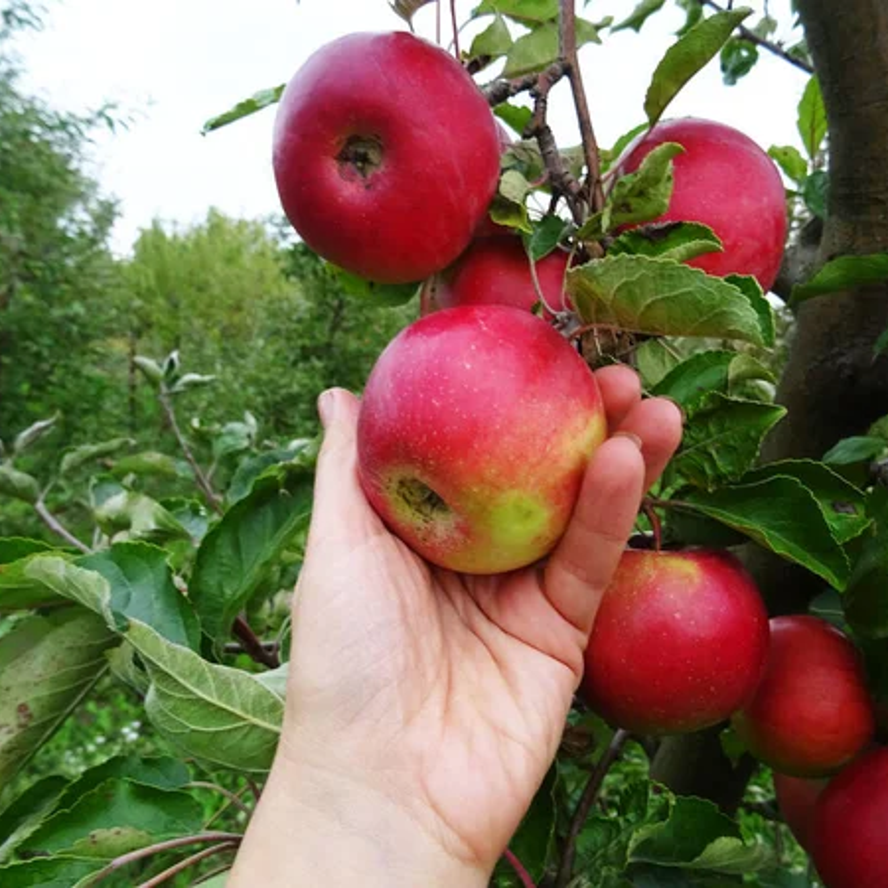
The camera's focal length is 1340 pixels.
What distance separates the green leaf at [184, 683] from the camera?
Roughly 16.0 inches

If I'm looking through this camera, how far away is the red apple at [478, 437]?
Roughly 14.9 inches

What is the depth value of the spot at pixel [770, 510]?
Roughly 15.9 inches

What is the distance between the camera and the spot at pixel [352, 618]?
Roughly 16.4 inches

Tell me how far it is between the green leaf at [184, 683] and the spot at pixel [352, 618].
Roughly 2.1 inches

how far is the spot at pixel [488, 247] from the spot at pixel [322, 551] in real life
Roughly 4.3 inches

Estimate, in the real 3D scene, the distance from the red apple at [478, 437] to the spot at pixel [770, 510].
Roughly 3.7 inches

